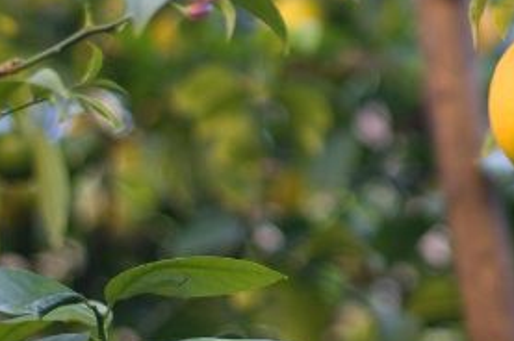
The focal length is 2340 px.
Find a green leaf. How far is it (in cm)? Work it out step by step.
Pixel: (190, 278)
Edge pixels: (108, 284), (282, 275)
Size in the image = √((282 - 108)² + (284 - 275)²) = 174 px
Actual size ≈ 8.1 cm
Distance = focal length · actual size / size in the image = 2340 · 8.1 / 174 = 108.9 cm
